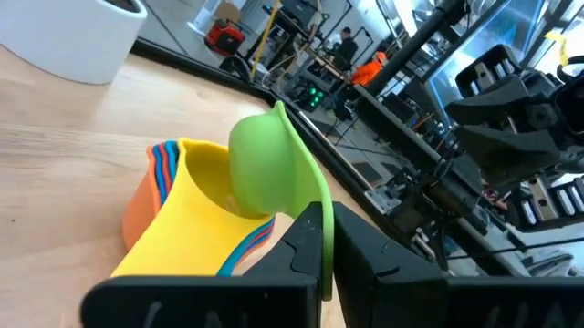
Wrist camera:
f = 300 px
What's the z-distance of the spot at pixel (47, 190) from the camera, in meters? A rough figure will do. 0.17 m
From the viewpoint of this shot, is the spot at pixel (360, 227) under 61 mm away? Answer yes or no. no
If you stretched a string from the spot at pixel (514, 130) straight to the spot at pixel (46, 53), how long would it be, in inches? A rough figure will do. 16 in
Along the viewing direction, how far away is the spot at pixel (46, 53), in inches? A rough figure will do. 9 in
